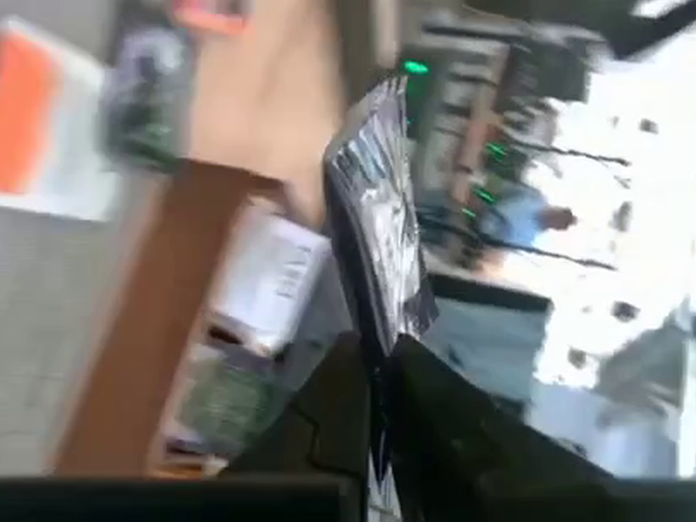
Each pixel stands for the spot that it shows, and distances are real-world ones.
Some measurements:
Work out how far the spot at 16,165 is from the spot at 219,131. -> The real-world distance between the spot at 16,165 and the spot at 219,131 is approximately 162 mm.
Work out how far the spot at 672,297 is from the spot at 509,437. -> The real-world distance between the spot at 672,297 and the spot at 509,437 is approximately 2613 mm.
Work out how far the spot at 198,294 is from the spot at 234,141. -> The real-world distance between the spot at 198,294 and the spot at 234,141 is approximately 129 mm.
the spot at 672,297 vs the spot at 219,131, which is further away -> Given the spot at 672,297 and the spot at 219,131, the farther one from the lens is the spot at 672,297.
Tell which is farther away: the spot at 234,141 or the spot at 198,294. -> When the spot at 234,141 and the spot at 198,294 are compared by camera distance, the farther is the spot at 234,141.
